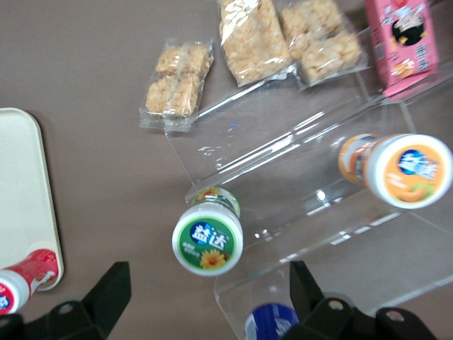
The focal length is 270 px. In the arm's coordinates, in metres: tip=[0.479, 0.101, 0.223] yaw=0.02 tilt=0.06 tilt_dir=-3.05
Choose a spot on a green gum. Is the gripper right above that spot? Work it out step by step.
Green gum: at (207, 246)
Spot straight below the gripper: (221, 231)
Gap right in the picture ≈ -0.010 m
Gap up in the picture ≈ -0.012 m
Picture right, in the arm's axes = (cos(yaw), sin(yaw)) = (cos(0.02), sin(0.02)) = (1.000, 0.020)
Picture up, in the arm's axes = (-sin(yaw), cos(yaw)) = (-0.020, 1.000)
Move = gap right × picture right + gap up × picture up = -0.010 × (1.000, 0.020) + (-0.012) × (-0.020, 1.000) = (-0.010, -0.012) m
Goal = tip + move = (0.479, 0.101) + (-0.010, -0.012) = (0.469, 0.089) m
Length of the move = √((-0.010)² + (-0.012)²) = 0.016 m
Lined up (within 0.02 m)? 0.016 < 0.02, so yes
